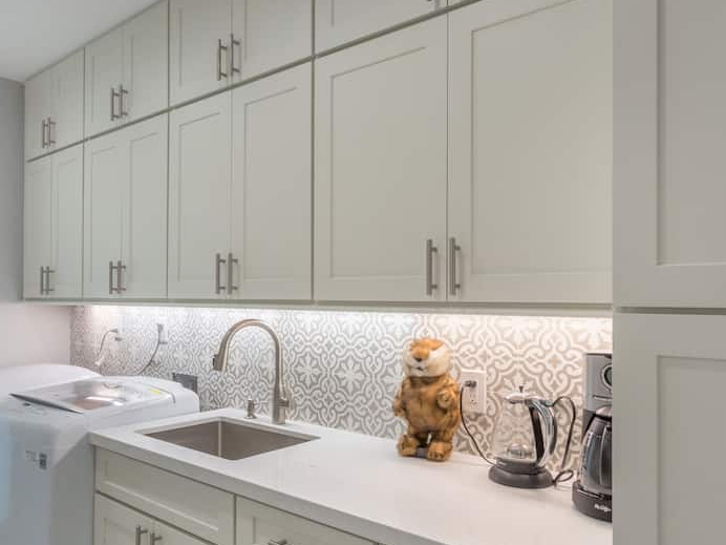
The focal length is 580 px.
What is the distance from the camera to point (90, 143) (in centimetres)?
258

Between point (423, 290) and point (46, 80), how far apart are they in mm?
2453

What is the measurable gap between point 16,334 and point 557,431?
2.73 metres

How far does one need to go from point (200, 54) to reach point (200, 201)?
1.74 feet

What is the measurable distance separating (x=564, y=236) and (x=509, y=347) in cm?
48

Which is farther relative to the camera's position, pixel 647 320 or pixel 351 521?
pixel 351 521

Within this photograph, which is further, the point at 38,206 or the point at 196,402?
the point at 38,206

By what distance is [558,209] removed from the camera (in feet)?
4.39

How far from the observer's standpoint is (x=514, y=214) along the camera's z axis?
4.58ft

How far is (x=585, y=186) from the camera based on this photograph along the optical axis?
1312mm

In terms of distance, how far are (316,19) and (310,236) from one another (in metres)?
0.65

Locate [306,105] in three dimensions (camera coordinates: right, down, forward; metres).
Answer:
(-0.18, -0.50, 1.78)

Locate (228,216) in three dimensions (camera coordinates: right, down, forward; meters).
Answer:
(-0.47, -0.19, 1.99)

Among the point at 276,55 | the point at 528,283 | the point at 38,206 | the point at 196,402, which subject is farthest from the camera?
the point at 38,206

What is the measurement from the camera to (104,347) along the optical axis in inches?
118

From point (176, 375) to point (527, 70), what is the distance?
1.95m

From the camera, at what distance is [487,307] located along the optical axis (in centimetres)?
144

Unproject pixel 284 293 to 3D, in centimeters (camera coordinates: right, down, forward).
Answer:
(-25, 7, 181)

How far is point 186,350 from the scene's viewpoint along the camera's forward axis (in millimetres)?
2603

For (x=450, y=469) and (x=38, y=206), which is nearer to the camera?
(x=450, y=469)

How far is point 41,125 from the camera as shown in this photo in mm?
2887

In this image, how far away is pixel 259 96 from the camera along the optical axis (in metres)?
1.89

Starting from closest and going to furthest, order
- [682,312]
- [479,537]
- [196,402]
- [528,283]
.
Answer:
[682,312] < [479,537] < [528,283] < [196,402]
